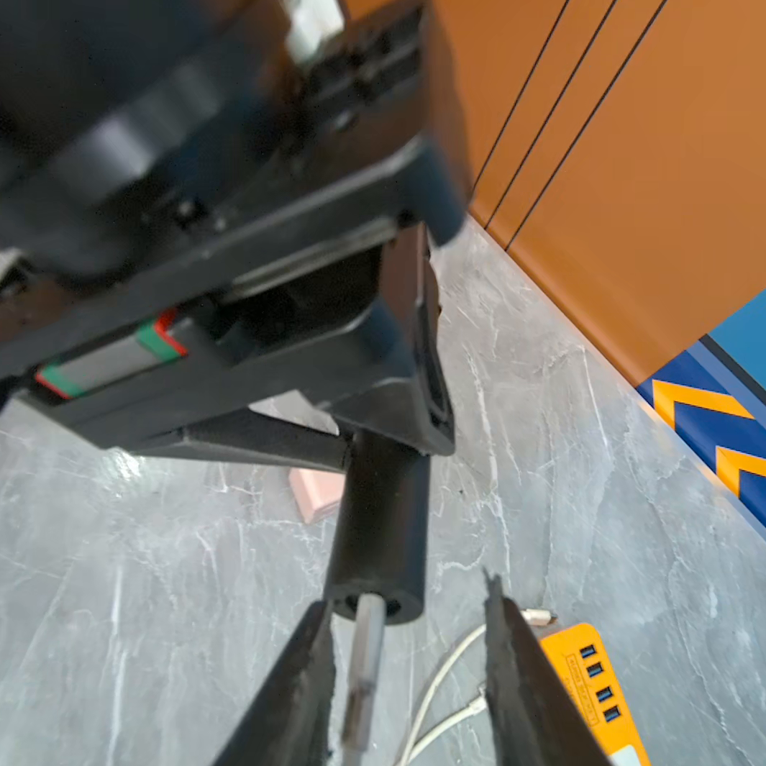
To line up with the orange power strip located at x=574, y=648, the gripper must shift right.
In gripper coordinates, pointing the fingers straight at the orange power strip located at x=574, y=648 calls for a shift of 10.0 centimeters right and 20.5 centimeters down.
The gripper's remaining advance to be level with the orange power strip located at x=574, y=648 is 13.2 centimeters.
